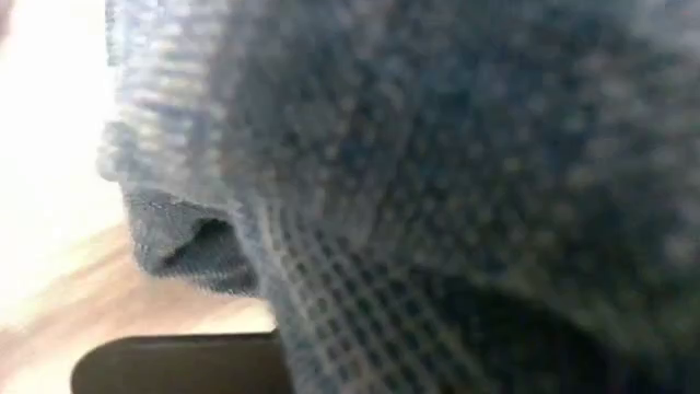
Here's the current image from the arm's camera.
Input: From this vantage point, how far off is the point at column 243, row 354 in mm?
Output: 35 millimetres
